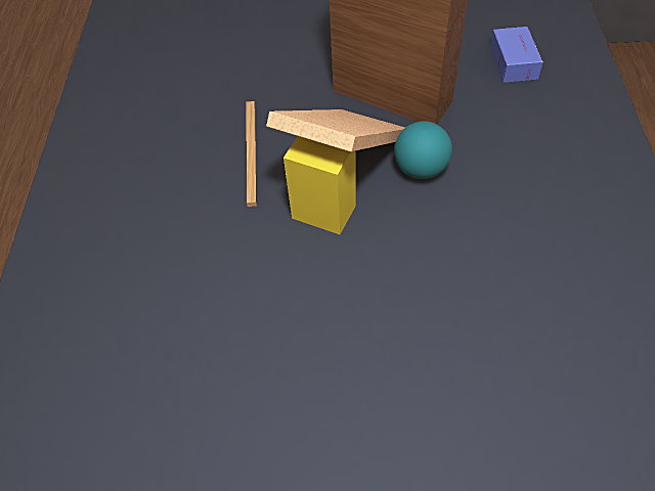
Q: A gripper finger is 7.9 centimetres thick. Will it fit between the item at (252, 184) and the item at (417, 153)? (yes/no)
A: Yes.
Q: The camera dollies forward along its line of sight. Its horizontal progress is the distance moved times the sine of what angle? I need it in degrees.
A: 36°.
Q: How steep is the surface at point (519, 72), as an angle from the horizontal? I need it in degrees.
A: 90°.
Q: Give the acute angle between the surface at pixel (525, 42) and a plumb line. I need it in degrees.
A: 90°.
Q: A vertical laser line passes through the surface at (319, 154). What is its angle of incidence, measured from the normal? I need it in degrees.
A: 0°.
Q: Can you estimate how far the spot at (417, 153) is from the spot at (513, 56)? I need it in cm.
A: 20.3 centimetres.
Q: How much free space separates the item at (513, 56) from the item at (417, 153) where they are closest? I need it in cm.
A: 13.6 centimetres.
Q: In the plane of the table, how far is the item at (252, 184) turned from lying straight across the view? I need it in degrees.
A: 86°.
